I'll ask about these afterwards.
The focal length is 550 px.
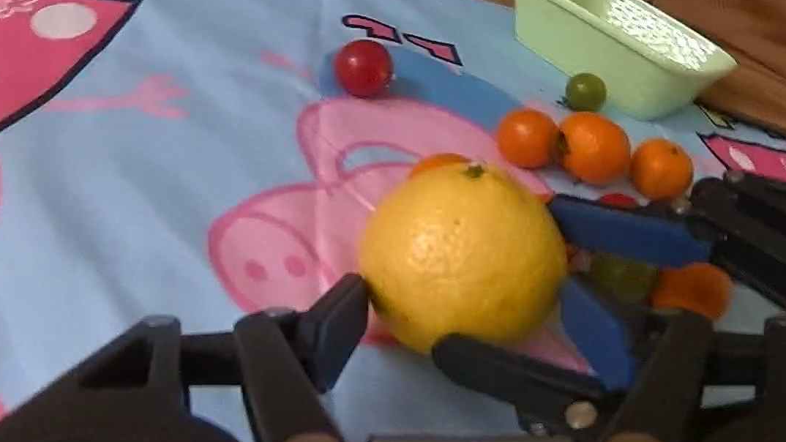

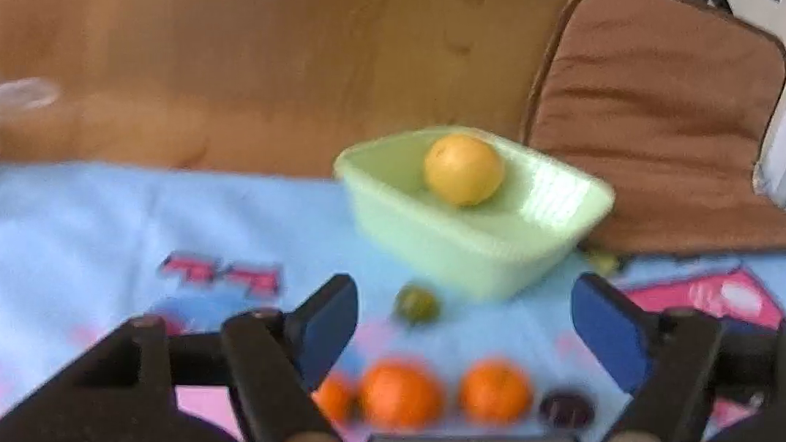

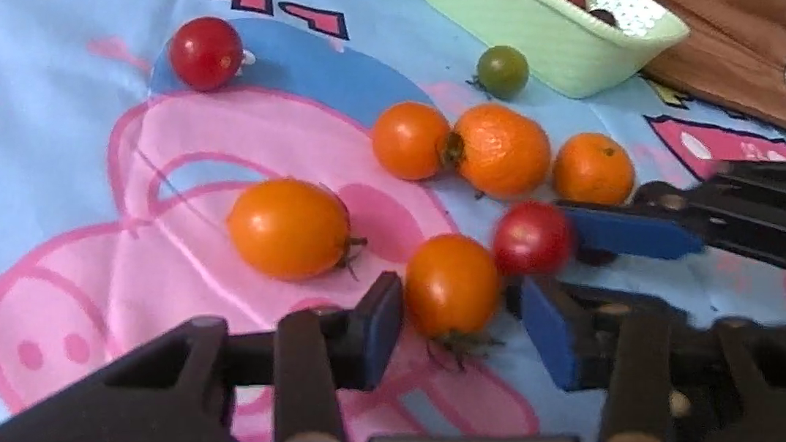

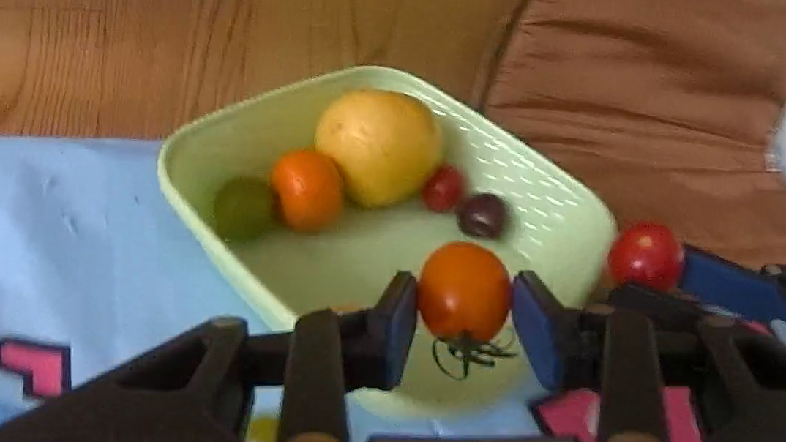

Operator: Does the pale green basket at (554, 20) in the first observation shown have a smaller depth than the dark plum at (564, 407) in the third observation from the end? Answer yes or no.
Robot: No.
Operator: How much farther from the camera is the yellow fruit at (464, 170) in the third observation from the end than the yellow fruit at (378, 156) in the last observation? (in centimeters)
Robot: 17.4 cm.
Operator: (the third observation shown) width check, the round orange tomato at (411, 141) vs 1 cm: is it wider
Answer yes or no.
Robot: Yes.
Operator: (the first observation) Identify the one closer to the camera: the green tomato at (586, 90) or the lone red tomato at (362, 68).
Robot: The lone red tomato.
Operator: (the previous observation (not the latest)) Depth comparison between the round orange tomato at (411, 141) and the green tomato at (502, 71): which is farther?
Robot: The green tomato.
